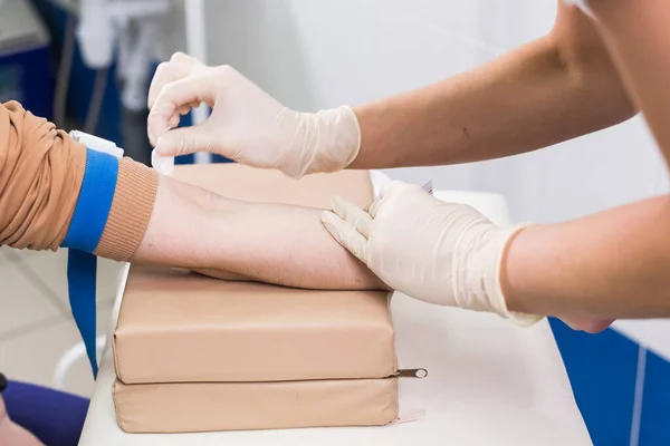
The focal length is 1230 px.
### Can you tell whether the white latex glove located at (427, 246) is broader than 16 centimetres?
no

